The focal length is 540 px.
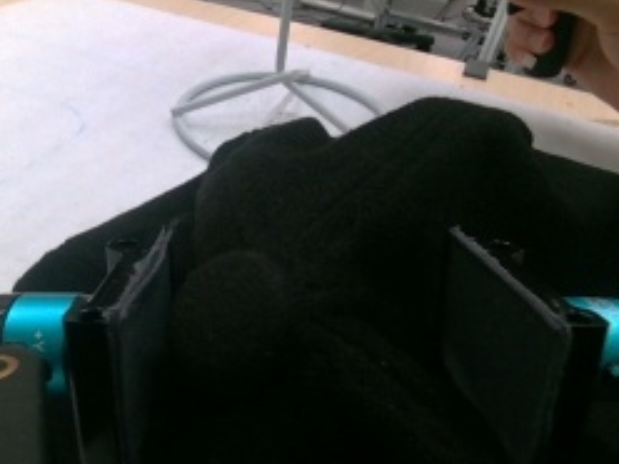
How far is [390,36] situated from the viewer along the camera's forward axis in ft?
7.853

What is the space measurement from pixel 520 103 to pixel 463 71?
0.217ft

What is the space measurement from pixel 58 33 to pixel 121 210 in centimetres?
24.6

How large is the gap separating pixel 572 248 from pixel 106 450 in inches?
4.95

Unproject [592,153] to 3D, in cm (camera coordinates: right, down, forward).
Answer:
(18.0, -5.0, 36.7)

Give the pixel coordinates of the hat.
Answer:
[373,193]

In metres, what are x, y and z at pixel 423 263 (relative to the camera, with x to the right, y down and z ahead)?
(0.023, 0.007, 0.117)

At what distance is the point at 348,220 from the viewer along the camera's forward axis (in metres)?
0.113

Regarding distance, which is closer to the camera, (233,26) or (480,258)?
(480,258)

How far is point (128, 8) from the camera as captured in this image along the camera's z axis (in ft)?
1.569

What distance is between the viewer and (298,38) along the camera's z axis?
47.4cm

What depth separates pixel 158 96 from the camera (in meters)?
0.348

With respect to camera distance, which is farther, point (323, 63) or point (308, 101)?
point (323, 63)

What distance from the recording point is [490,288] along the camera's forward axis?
3.55 inches

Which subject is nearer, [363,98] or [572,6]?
[572,6]

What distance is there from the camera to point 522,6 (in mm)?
312

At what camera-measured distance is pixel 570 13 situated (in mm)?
331

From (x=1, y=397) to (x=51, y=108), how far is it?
305mm
